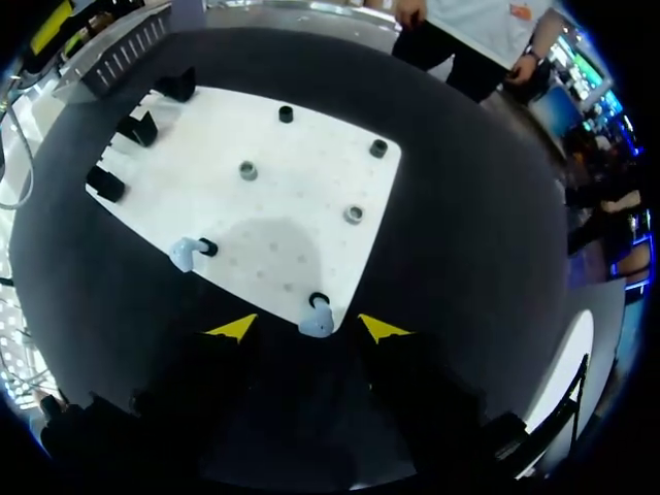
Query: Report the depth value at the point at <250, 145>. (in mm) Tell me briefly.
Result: Roughly 154 mm from the viewpoint.
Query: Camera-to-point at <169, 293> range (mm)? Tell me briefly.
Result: About 132 mm from the camera.
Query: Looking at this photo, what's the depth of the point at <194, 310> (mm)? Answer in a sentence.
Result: It's roughly 132 mm from the lens.
